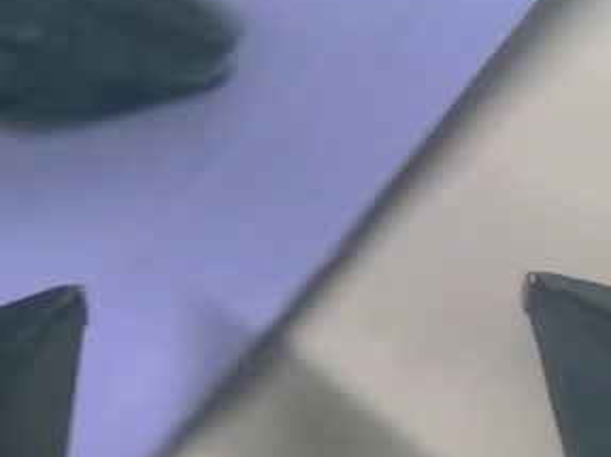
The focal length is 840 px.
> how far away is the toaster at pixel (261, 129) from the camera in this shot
This photo doesn't show any toaster.
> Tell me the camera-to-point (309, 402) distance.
126 mm
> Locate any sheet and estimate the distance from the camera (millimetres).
(260, 137), 141 mm
